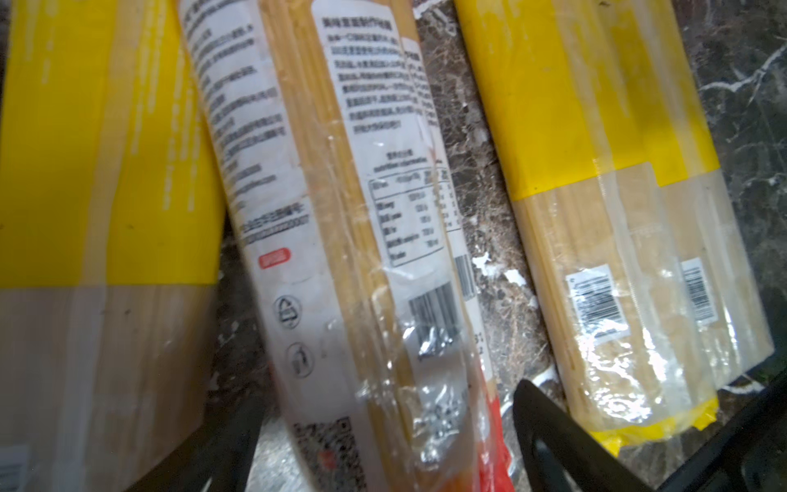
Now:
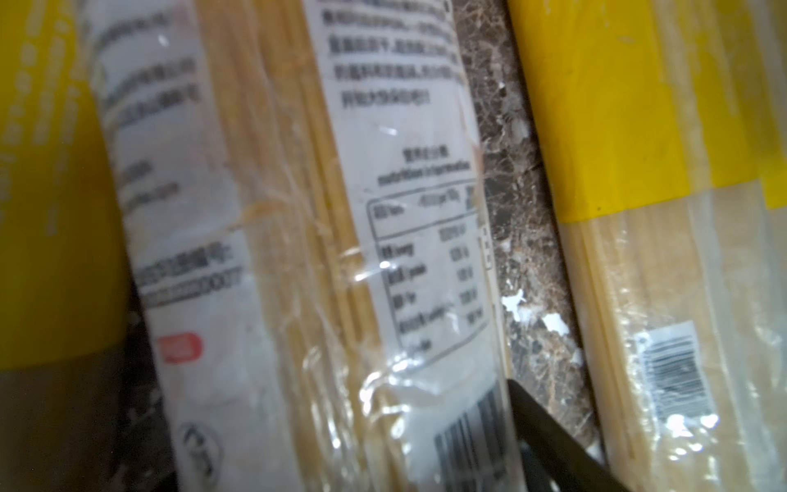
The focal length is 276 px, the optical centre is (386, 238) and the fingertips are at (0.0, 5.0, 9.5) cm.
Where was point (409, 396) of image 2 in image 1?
[394, 278]
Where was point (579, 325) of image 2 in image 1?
[533, 278]
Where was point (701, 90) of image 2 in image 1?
[602, 101]
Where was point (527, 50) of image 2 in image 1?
[480, 79]
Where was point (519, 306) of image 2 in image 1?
[486, 265]
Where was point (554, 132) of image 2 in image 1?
[502, 136]
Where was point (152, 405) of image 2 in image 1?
[233, 332]
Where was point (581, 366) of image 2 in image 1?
[536, 308]
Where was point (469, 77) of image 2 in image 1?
[438, 101]
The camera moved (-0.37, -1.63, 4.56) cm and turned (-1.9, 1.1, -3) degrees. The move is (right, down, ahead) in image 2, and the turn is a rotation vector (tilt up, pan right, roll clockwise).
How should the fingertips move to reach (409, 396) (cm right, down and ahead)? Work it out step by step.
In image 1: (394, 278)
Lens distortion: small
Corrected for the turn = (394, 278) rotated by (1.9, -1.1, 3) degrees = (387, 269)
Disparity in y = 269 − 396 = -127 px
Pixels from centre = 269 − 238 = 31 px
Depth = (focal length × move down − pixels from centre × move ahead) ÷ disparity = (276 × (-1.63) − 31 × 4.56) ÷ (-127) = (-449.88 − 141.36) ÷ (-127) = -591.24 ÷ (-127) = 4.7 cm
Right of the camera ≈ 0.4 cm
Down from the camera ≈ 2.5 cm
Offset = (right, down, depth) − fingertips = (0.4, 2.5, 4.7) − (0.0, 5.0, 9.5) = (0.4, -2.5, -4.8) cm
Between the fingers? no
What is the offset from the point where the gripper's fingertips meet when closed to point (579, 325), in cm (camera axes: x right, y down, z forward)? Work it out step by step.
In image 1: (533, 278)
Lens distortion: small
Corrected for the turn = (533, 278) rotated by (1.9, -1.1, 3) degrees = (524, 276)
Disparity in x = 524 − 579 = -55 px
Pixels from centre = 524 − 386 = 138 px
Depth = (focal length × move right − pixels from centre × move ahead) ÷ disparity = (276 × (-0.37) − 138 × 4.56) ÷ (-55) = (-102.12 − 629.28) ÷ (-55) = -731.4 ÷ (-55) = 13.3 cm
Right of the camera ≈ 9.3 cm
Down from the camera ≈ 3.9 cm
Offset = (right, down, depth) − fingertips = (9.3, 3.9, 13.3) − (0.0, 5.0, 9.5) = (9.3, -1.1, 3.8) cm
Between the fingers? no
